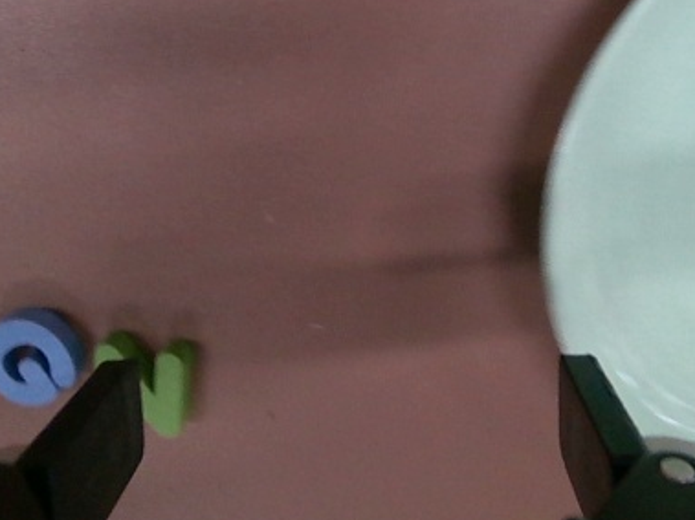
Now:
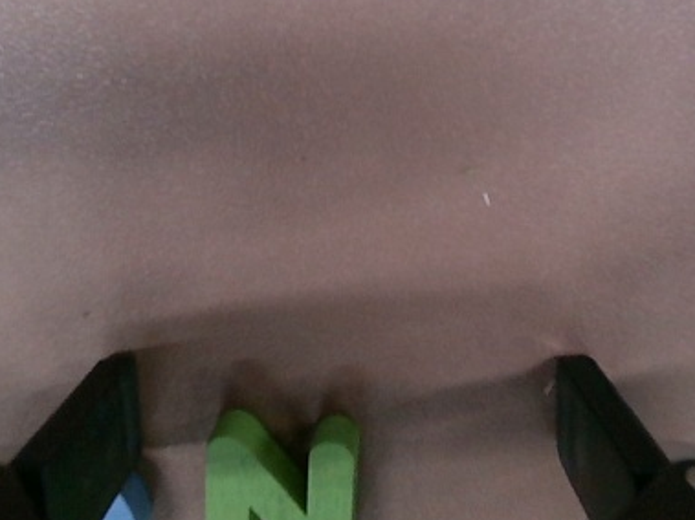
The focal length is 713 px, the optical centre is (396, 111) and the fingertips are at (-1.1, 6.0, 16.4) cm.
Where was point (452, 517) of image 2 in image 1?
[249, 406]
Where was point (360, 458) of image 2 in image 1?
[193, 365]
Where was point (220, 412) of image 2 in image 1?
[109, 331]
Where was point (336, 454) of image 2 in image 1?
[174, 361]
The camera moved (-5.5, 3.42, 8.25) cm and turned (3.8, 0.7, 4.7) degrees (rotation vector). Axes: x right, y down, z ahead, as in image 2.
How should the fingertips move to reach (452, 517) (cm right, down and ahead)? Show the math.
Match in image 1: (249, 406)
Lens distortion: small
Corrected for the turn = (249, 406) rotated by (-3.8, -0.7, -4.7) degrees = (263, 476)
Shift in x = 263 - 452 = -189 px
Pixels from centre = 263 - 396 = -133 px
Depth = (focal length * move right - pixels from centre * move ahead) / shift = (713 * (-5.5) - (-133) * 8.25) / (-189) = (-3921.5 - (-1097.25)) / (-189) = -2824.25 / (-189) = 14.9 cm
Right of the camera = (x - centre x) * depth / focal length = (452 - 396) * 14.9 / 713 = 1.2 cm
Down from the camera = (y - centre y) * depth / focal length = (517 - 111) * 14.9 / 713 = 8.5 cm
Offset = (right, down, depth) - fingertips = (1.2, 8.5, 14.9) - (-1.1, 6.0, 16.4) = (2.3, 2.5, -1.5) cm
Would closing now pinch that exact spot? no
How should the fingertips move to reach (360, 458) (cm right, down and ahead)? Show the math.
Match in image 1: (193, 365)
Lens distortion: small
Corrected for the turn = (193, 365) rotated by (-3.8, -0.7, -4.7) degrees = (202, 437)
Shift in x = 202 - 360 = -158 px
Pixels from centre = 202 - 396 = -194 px
Depth = (focal length * move right - pixels from centre * move ahead) / shift = (713 * (-5.5) - (-194) * 8.25) / (-158) = (-3921.5 - (-1600.5)) / (-158) = -2321 / (-158) = 14.7 cm
Right of the camera = (x - centre x) * depth / focal length = (360 - 396) * 14.7 / 713 = -0.7 cm
Down from the camera = (y - centre y) * depth / focal length = (458 - 111) * 14.7 / 713 = 7.2 cm
Offset = (right, down, depth) - fingertips = (-0.7, 7.2, 14.7) - (-1.1, 6.0, 16.4) = (0.4, 1.2, -1.7) cm
Would closing now pinch that exact spot? maybe
